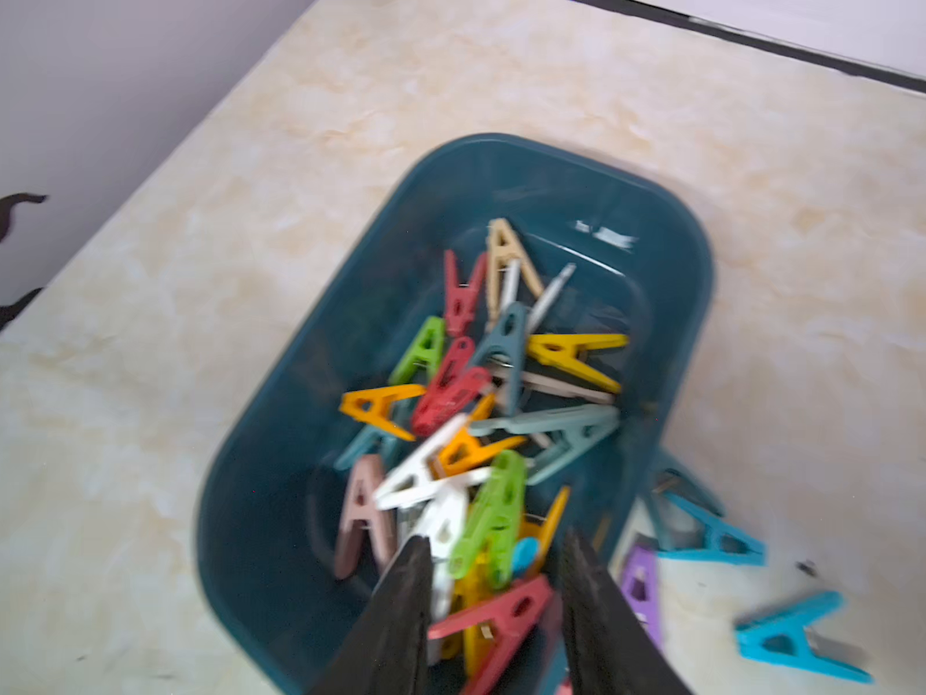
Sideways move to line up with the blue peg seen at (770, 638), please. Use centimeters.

right 12.0

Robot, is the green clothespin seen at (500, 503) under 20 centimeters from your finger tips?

yes

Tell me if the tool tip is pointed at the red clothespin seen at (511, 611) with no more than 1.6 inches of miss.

no

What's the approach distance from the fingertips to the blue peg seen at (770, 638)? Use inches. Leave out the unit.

1.5

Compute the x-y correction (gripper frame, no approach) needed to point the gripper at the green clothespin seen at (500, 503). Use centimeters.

left 0.1; down 5.5

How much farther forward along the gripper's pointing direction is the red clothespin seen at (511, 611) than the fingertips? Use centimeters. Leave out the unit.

3.9

